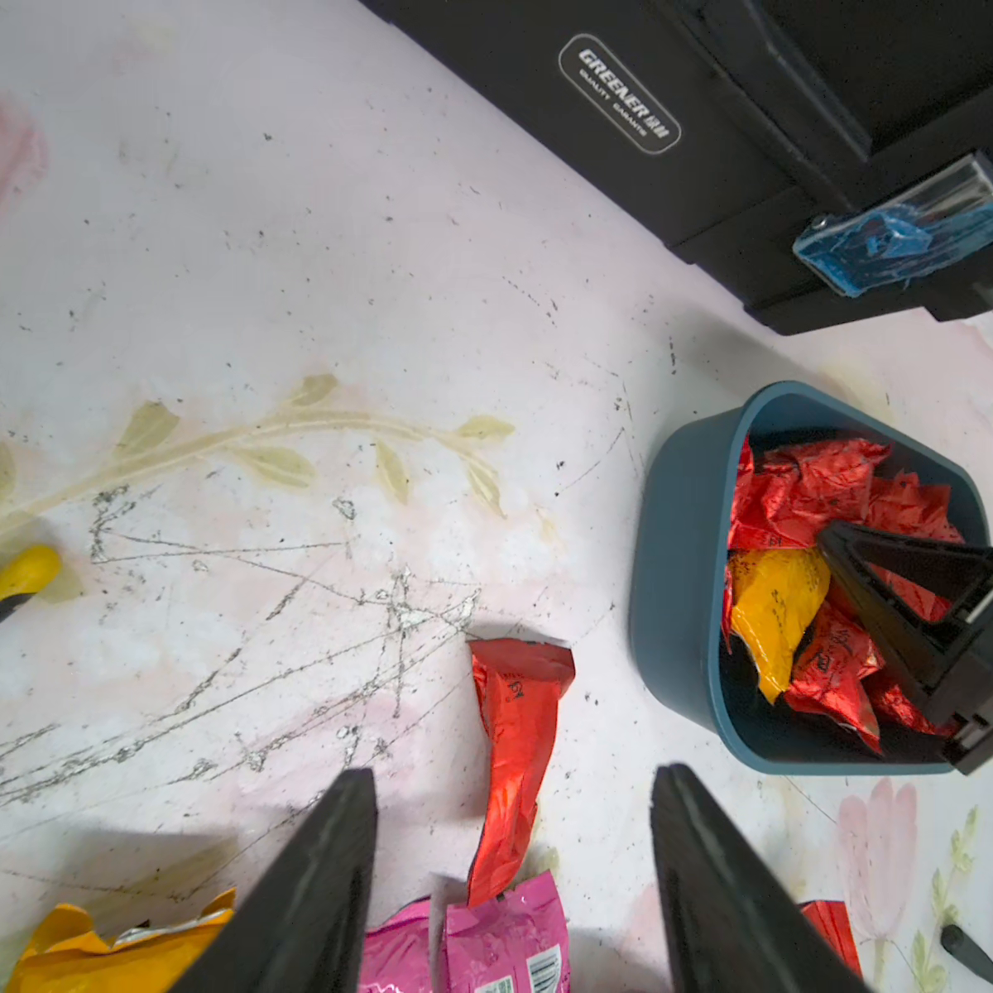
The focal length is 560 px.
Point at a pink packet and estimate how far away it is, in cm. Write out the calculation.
Pixel: (505, 953)
Edges: (444, 933), (567, 933)
Apparent size = 567 - 444 = 123 px
True size ≈ 5.2 cm
Distance = focal length × true size / apparent size = 560 × 5.2 / 123 = 23.7 cm
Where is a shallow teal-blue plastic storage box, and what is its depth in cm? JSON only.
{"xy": [709, 691], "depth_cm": 22.6}
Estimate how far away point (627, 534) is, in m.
0.29
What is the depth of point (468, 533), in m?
0.25
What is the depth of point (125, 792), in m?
0.18
